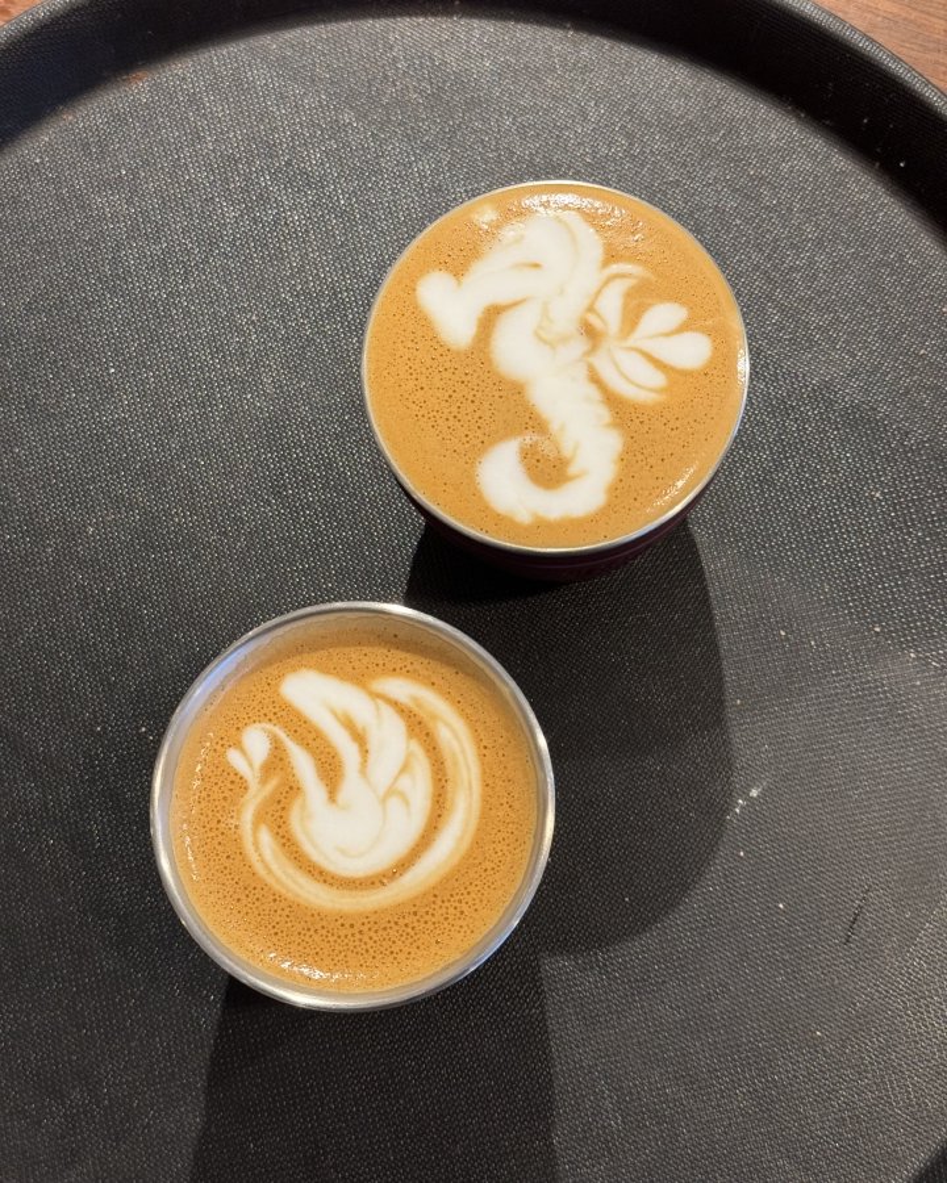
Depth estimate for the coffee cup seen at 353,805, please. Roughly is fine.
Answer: 33 cm.
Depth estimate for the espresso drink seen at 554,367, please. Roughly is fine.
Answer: 36 cm.
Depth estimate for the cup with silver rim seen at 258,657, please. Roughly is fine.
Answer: 34 cm.
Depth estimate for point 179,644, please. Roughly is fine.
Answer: 37 cm.
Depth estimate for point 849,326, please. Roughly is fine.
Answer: 40 cm.
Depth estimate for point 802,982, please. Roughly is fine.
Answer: 35 cm.
